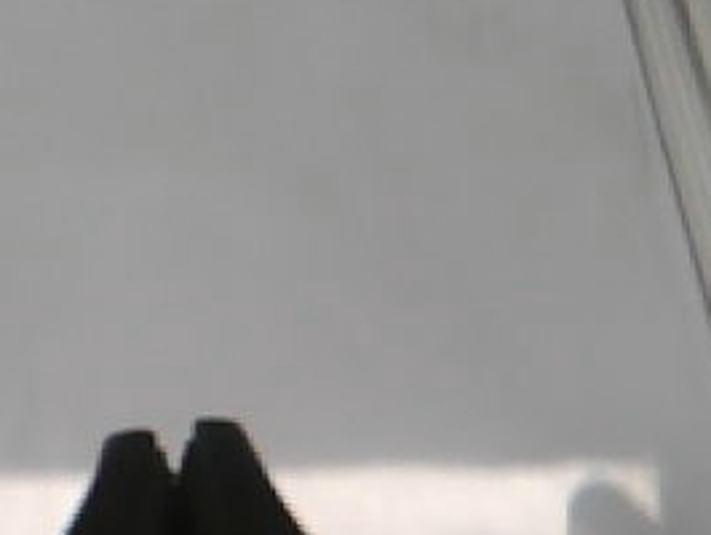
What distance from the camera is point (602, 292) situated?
0.869 feet

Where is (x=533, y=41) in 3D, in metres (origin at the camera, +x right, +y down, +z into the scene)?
(0.040, -0.051, 0.300)

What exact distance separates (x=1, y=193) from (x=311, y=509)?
0.302 ft

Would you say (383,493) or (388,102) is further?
(388,102)

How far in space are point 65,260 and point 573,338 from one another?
99 mm

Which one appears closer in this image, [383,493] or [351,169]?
[383,493]

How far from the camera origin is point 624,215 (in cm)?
27.6

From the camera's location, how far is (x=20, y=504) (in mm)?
229

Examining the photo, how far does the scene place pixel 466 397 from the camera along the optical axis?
0.250m

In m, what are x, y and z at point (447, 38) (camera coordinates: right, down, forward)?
(0.021, -0.052, 0.299)

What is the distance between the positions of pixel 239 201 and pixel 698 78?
0.105 m

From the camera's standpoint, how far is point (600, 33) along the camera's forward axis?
11.94 inches

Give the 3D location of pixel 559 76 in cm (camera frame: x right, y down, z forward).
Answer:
(4.5, -4.2, 29.5)

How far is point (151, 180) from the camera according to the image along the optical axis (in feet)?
0.887

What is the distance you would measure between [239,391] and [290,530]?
15.2 cm

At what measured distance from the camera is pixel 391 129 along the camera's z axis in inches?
11.15

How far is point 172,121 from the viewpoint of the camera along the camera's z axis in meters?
0.280

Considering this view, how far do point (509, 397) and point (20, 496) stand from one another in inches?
3.58

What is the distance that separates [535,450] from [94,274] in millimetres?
90

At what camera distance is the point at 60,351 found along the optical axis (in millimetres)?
246

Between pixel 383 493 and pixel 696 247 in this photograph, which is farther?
pixel 696 247
